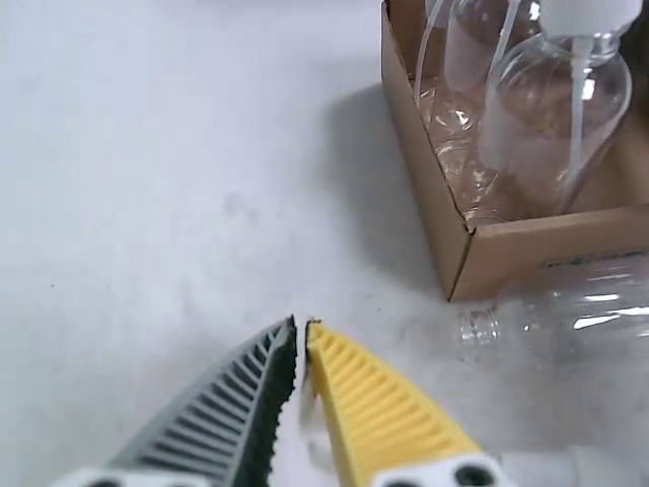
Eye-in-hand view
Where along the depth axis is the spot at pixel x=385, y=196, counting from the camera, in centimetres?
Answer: around 22.4 cm
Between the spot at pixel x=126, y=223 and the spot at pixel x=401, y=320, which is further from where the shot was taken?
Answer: the spot at pixel x=126, y=223
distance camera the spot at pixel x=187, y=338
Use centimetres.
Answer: around 19.7 cm
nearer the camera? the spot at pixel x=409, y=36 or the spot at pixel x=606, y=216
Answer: the spot at pixel x=606, y=216
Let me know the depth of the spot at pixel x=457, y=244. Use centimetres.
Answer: around 16.4 cm
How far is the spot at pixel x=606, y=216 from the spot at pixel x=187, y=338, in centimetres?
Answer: around 16.7 cm
